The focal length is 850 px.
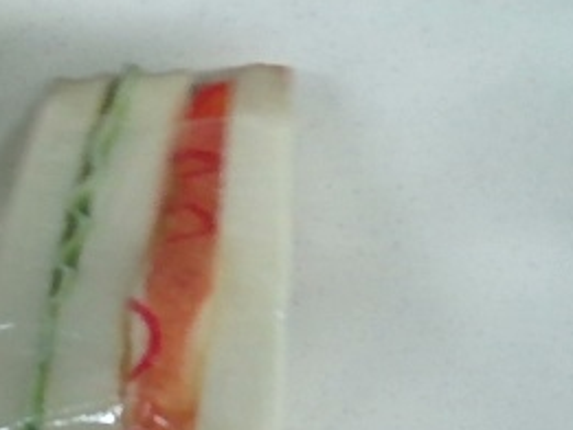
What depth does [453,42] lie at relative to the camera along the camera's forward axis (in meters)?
0.189

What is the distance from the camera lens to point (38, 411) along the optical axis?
0.120m

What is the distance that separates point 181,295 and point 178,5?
0.072 m

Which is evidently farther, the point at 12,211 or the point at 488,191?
the point at 488,191

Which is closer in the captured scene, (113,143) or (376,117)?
(113,143)

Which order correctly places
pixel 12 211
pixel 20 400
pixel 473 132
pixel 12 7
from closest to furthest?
1. pixel 20 400
2. pixel 12 211
3. pixel 12 7
4. pixel 473 132

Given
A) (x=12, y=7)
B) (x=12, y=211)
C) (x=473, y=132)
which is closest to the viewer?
(x=12, y=211)

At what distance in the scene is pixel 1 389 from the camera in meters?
0.122

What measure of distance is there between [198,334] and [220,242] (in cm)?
1.7

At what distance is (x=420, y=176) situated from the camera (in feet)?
0.637

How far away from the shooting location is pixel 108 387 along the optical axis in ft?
0.397

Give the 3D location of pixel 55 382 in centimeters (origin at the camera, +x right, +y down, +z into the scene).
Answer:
(-3.4, 2.5, 12.2)

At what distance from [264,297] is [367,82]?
68 millimetres

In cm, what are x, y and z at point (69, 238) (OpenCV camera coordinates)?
(-3.5, 0.4, 13.7)

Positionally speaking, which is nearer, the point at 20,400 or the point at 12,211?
the point at 20,400

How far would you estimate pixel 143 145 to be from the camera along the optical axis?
148 mm

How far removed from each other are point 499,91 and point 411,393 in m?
0.071

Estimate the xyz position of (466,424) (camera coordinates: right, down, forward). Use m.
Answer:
(0.044, 0.051, 0.210)

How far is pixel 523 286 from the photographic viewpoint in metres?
0.204

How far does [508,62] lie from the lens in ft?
0.629

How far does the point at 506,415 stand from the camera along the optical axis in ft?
0.694

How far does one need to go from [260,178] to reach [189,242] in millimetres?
21
